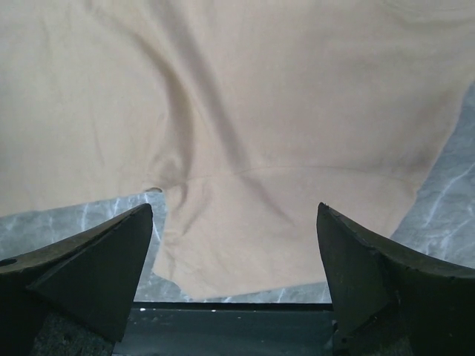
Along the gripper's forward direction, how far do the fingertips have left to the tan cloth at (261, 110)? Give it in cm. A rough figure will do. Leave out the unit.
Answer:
11
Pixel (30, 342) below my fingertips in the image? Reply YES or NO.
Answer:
YES.
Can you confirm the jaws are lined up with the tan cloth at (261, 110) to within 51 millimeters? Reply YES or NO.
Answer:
YES.
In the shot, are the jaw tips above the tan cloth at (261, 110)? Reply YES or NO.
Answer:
NO.
